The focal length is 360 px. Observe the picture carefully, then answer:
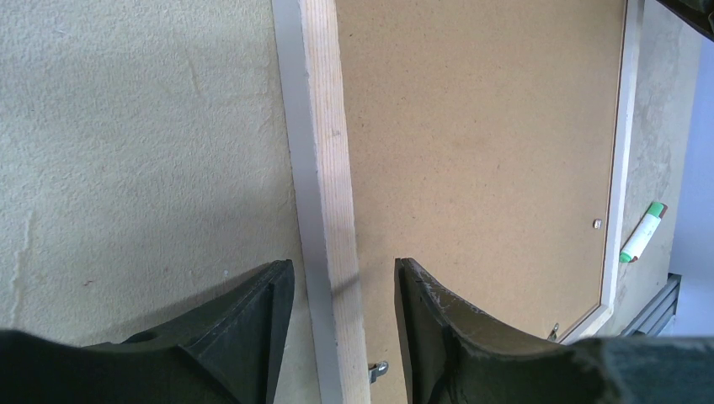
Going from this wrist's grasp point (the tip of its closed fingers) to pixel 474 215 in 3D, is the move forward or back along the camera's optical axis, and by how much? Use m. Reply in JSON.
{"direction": "forward", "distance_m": 0.075}

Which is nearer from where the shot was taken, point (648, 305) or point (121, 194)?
point (121, 194)

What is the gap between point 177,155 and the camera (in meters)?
0.122

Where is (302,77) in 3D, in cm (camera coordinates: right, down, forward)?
(-2.2, -4.6, 13.1)

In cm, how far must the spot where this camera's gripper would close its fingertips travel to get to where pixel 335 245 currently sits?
0.9

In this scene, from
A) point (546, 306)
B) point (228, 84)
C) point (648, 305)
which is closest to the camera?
point (228, 84)

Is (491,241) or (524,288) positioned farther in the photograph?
(524,288)

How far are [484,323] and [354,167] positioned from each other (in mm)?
95

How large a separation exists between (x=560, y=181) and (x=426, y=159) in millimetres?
162

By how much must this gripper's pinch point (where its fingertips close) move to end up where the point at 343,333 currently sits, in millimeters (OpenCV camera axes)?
(-1, 32, 11)

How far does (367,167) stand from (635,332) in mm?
550

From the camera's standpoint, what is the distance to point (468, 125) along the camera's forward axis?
0.677ft

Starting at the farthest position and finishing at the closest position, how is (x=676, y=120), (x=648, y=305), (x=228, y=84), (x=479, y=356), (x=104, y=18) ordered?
(x=648, y=305), (x=676, y=120), (x=228, y=84), (x=104, y=18), (x=479, y=356)

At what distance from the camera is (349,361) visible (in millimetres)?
164

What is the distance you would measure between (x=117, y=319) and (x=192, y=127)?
0.224 ft

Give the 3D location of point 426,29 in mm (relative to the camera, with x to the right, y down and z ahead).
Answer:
(31, -86, 175)

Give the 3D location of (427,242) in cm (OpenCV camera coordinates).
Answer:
(3.6, 2.0, 20.0)

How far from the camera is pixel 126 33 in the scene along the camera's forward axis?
108 mm

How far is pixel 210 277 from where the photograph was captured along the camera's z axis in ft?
0.440

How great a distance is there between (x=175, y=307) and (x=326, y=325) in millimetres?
61

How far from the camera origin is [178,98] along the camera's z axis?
119mm

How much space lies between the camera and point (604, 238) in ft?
1.236

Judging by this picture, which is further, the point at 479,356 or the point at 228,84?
the point at 228,84

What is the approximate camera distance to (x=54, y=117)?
10.1cm

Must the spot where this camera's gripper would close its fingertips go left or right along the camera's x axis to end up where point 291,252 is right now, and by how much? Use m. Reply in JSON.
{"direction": "left", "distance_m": 0.022}

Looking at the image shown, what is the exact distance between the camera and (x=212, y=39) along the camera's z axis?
0.404ft

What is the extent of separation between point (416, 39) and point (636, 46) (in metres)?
0.291
